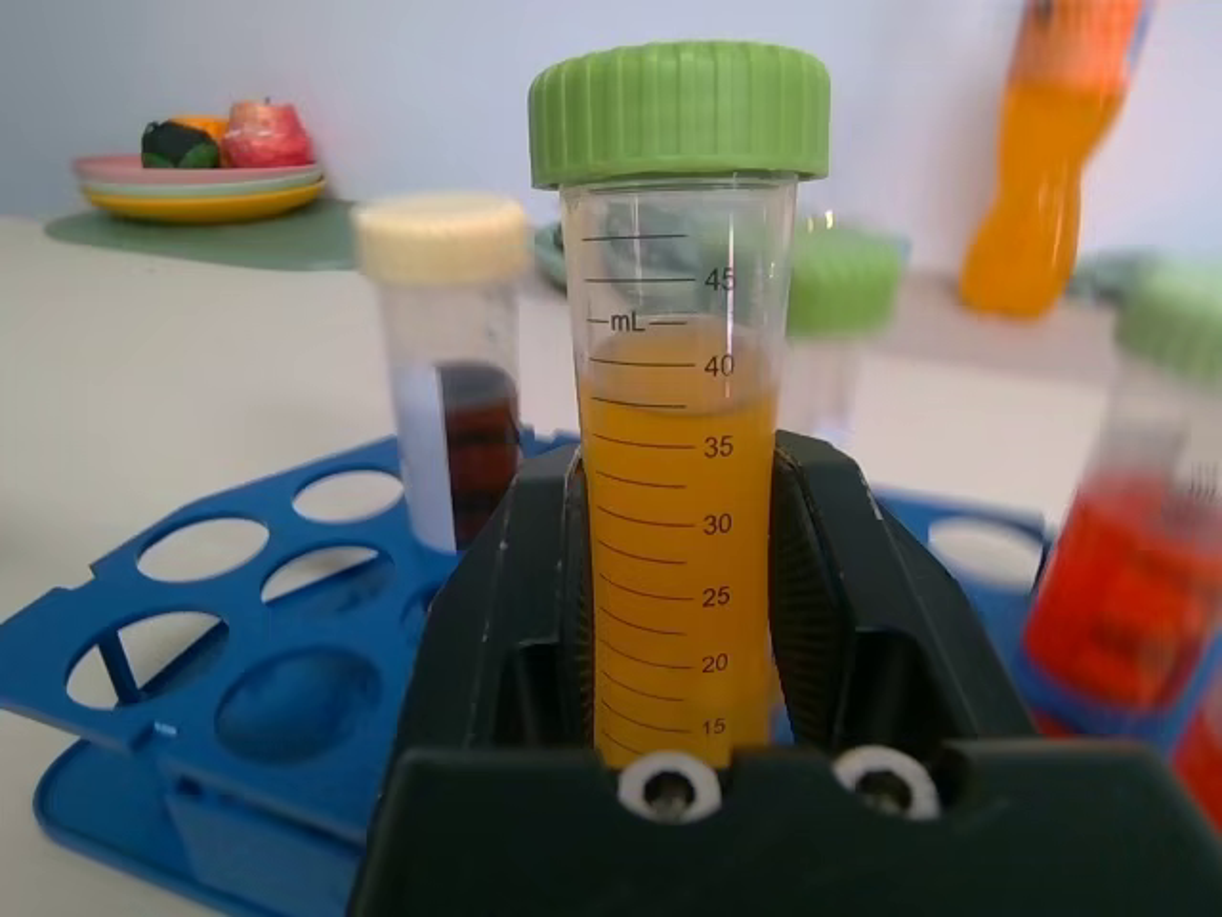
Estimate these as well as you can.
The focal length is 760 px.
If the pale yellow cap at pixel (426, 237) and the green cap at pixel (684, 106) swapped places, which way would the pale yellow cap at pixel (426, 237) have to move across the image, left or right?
right

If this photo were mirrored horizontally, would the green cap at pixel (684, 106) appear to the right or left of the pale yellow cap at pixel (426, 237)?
left

